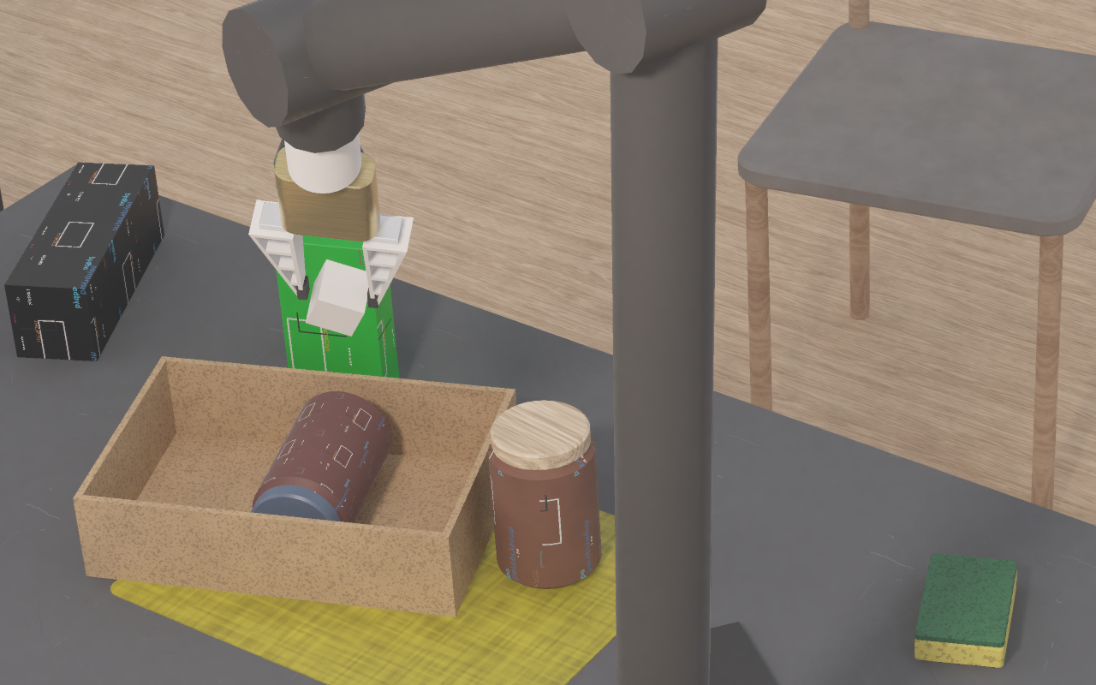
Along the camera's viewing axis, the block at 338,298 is 2.12 metres out.
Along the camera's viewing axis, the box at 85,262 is 2.69 metres out.
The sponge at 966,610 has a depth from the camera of 2.30 metres.
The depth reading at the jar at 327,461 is 2.42 metres.
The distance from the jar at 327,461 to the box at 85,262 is 0.39 metres.
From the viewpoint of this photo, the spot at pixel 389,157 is 4.87 metres away.
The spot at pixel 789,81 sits 5.00 metres from the camera.
